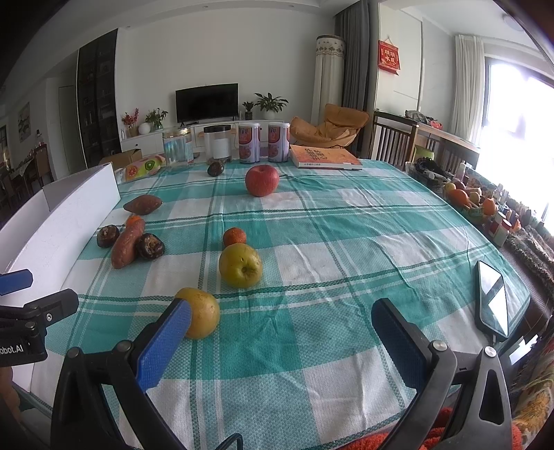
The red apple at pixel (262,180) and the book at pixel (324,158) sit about 29.3 centimeters from each other.
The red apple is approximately 6.8 centimeters in width.
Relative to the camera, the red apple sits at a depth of 39.6 centimeters.
